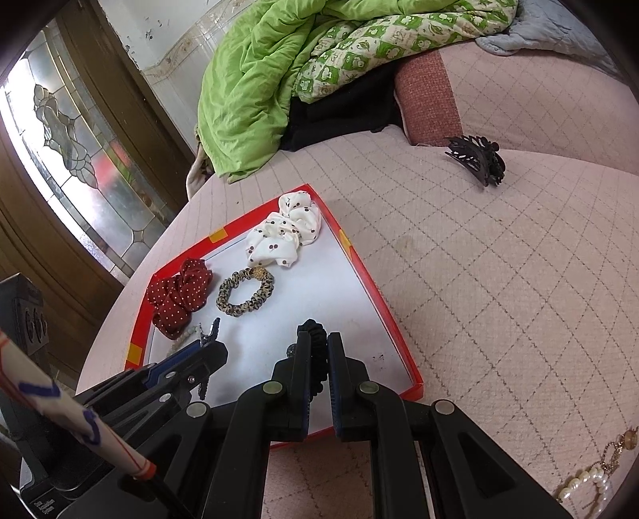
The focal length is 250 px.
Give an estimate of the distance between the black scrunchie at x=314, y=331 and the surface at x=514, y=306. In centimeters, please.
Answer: 14.3 cm
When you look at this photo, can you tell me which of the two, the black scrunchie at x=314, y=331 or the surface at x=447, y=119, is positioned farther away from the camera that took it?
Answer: the surface at x=447, y=119
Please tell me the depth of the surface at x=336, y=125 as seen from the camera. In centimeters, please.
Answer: 40.8 cm
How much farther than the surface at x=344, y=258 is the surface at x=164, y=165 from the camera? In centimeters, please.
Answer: 55.7 cm
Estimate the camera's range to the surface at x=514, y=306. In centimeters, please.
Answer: 13.1 cm
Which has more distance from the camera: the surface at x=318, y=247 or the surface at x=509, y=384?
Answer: the surface at x=318, y=247
